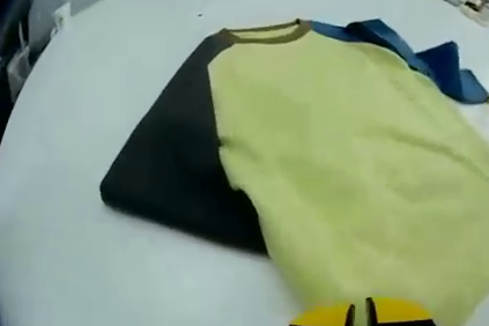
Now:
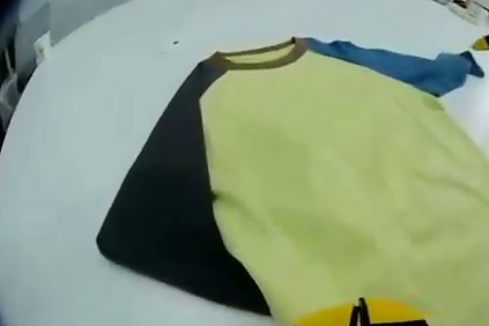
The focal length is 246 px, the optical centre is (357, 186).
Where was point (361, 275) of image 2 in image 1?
[356, 222]
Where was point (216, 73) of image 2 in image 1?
[223, 45]
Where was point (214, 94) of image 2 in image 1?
[221, 62]
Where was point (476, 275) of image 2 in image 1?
[468, 236]
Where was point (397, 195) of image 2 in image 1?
[392, 155]
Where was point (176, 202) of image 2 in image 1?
[183, 149]
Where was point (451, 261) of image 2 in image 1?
[443, 219]
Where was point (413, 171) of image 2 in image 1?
[407, 137]
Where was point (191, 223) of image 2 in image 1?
[196, 167]
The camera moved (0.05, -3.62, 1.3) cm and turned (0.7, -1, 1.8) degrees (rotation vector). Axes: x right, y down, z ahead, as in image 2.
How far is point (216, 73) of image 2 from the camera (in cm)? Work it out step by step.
In image 1: (223, 45)
Lens distortion: too large to triangulate
Estimated depth ≈ 23.6 cm
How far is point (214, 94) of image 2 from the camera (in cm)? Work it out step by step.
In image 1: (221, 62)
Lens distortion: too large to triangulate
Estimated depth ≈ 21.9 cm
